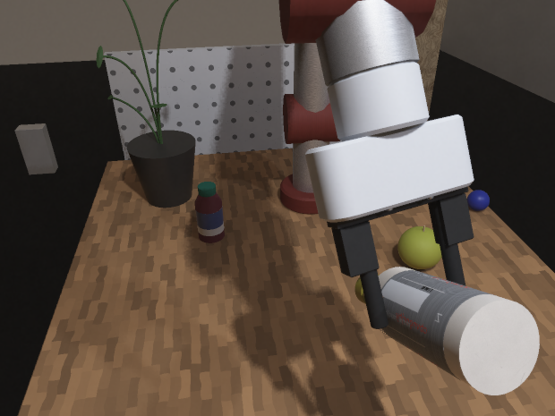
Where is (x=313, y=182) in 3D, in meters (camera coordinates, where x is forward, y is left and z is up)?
(0.337, -0.026, 0.019)

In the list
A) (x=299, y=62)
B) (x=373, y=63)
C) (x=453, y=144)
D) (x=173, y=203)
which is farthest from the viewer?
(x=173, y=203)

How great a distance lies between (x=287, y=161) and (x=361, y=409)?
0.640 m

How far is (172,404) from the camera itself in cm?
55.2

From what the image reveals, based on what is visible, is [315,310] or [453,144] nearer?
[453,144]

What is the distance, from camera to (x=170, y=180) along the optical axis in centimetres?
87.8

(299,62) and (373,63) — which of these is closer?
(373,63)

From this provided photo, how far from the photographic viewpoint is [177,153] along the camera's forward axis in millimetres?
858

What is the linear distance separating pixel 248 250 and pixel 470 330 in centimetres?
54.8

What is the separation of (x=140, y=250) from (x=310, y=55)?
1.407 ft

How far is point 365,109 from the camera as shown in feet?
1.039

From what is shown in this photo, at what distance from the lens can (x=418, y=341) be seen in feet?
1.040

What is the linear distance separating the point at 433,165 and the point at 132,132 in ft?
3.688

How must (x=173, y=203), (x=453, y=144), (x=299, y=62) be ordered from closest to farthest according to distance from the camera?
(x=453, y=144) → (x=299, y=62) → (x=173, y=203)

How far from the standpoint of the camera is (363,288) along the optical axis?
0.349 metres

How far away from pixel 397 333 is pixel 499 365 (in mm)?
76

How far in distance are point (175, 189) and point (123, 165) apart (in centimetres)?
24.4

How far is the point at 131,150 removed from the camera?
87.0 cm

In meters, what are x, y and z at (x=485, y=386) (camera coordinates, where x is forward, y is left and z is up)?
(0.282, -0.123, -0.106)

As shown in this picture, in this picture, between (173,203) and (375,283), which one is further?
(173,203)

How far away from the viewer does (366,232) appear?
339 mm

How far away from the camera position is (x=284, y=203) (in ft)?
2.993

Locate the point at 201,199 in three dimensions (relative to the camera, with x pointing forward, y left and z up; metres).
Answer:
(0.782, 0.126, 0.015)
